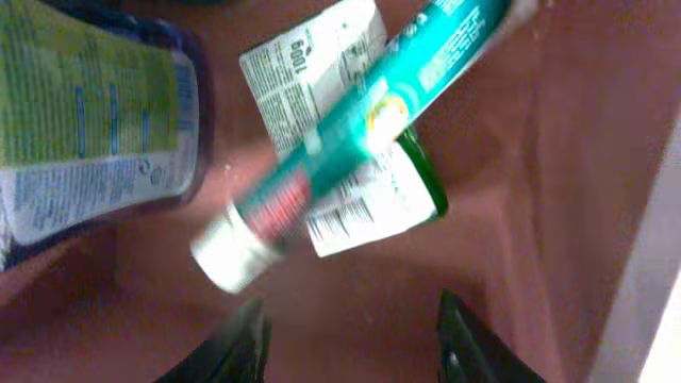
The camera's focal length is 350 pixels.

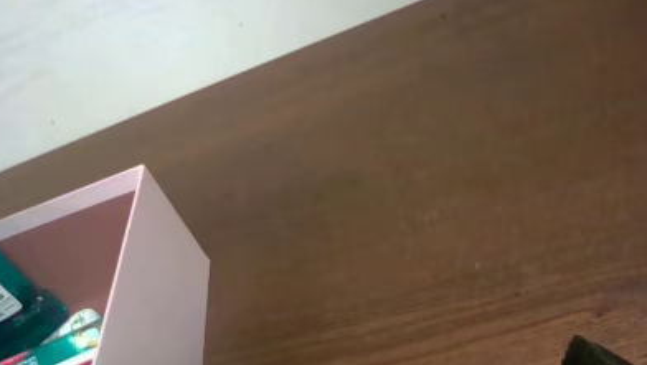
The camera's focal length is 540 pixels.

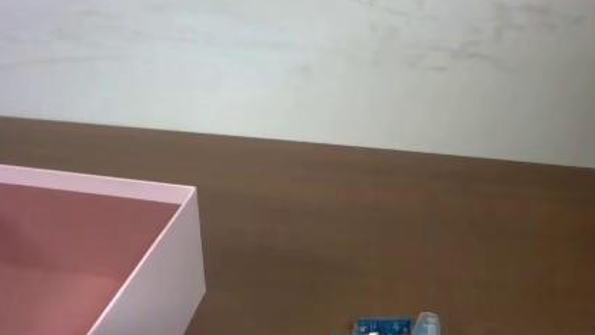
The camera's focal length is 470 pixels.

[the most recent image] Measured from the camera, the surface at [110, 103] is 66.0 centimetres away.
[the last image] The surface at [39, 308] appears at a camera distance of 34.0 centimetres.
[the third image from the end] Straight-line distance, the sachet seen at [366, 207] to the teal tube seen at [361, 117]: 3.5 centimetres.
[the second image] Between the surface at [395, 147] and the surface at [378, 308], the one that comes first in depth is the surface at [378, 308].
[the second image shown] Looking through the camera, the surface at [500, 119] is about 39.3 centimetres away.
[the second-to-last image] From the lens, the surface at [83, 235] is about 34.5 centimetres away.
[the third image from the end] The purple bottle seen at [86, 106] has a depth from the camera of 9.2 centimetres.
